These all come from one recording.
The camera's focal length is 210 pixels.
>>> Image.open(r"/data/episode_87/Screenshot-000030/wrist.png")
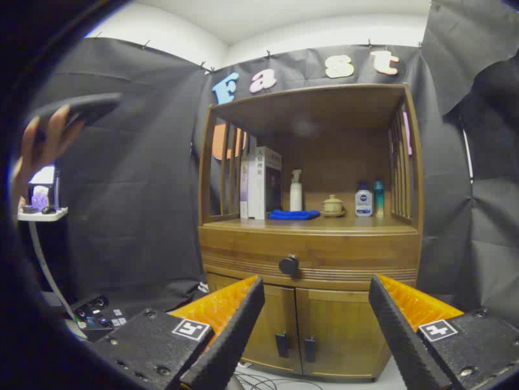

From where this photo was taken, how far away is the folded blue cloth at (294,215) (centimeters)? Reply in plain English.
In this image, the depth of the folded blue cloth at (294,215) is roughly 64.8 cm.

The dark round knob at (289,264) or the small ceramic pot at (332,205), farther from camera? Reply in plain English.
Comparing the dark round knob at (289,264) with the small ceramic pot at (332,205), the object at greater depth is the small ceramic pot.

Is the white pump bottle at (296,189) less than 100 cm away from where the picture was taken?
yes

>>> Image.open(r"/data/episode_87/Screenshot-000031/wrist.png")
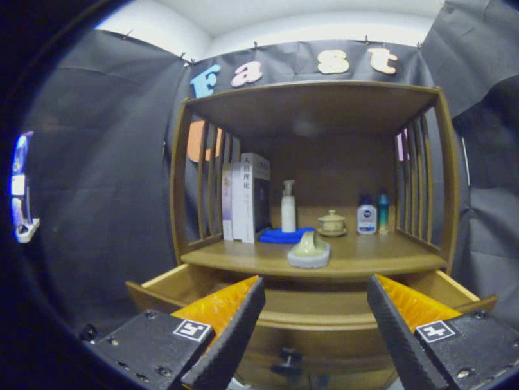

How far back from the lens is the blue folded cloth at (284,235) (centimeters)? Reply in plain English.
From the lens, the blue folded cloth at (284,235) is about 53.7 cm away.

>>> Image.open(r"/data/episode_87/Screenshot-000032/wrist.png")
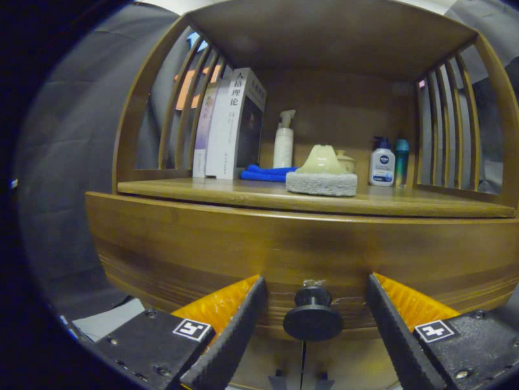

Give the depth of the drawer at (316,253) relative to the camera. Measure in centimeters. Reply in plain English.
The z-distance from the camera to the drawer at (316,253) is 13.7 cm.

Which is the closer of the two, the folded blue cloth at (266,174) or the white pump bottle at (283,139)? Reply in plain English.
Of the folded blue cloth at (266,174) and the white pump bottle at (283,139), the shallower in depth is the folded blue cloth.

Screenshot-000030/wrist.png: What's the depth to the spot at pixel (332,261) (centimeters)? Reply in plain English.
Measured from the camera, the spot at pixel (332,261) is 39.1 cm away.

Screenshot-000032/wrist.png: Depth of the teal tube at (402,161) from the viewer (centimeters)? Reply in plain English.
The depth of the teal tube at (402,161) is 41.6 cm.

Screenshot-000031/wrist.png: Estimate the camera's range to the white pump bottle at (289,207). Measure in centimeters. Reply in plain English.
The estimated depth of the white pump bottle at (289,207) from the camera is 62.1 cm.

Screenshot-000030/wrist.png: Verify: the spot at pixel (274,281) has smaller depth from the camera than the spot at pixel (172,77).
yes

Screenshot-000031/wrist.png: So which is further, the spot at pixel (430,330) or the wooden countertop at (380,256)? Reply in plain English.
Comparing the spot at pixel (430,330) with the wooden countertop at (380,256), the object at greater depth is the wooden countertop at (380,256).

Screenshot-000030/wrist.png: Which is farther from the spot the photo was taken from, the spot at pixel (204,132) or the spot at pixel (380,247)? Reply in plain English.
Of the spot at pixel (204,132) and the spot at pixel (380,247), the one farther from the camera is the spot at pixel (204,132).

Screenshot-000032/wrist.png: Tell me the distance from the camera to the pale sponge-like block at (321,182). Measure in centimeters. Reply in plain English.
From the lens, the pale sponge-like block at (321,182) is about 18.1 cm away.

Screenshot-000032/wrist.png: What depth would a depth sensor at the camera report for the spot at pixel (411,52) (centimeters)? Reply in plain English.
The spot at pixel (411,52) appears at a camera distance of 25.4 cm.

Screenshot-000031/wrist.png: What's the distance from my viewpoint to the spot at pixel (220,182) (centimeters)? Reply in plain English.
Seen from the camera, the spot at pixel (220,182) lies at a depth of 59.1 cm.

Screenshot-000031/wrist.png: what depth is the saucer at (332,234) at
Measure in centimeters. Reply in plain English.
The scene depth at the saucer at (332,234) is 55.3 cm.

